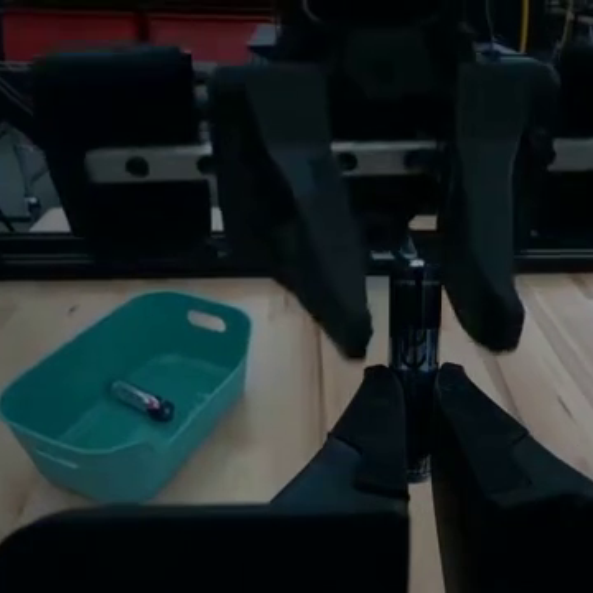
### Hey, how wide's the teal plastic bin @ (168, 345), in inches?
6.3in

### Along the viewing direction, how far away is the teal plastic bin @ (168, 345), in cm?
42.9cm

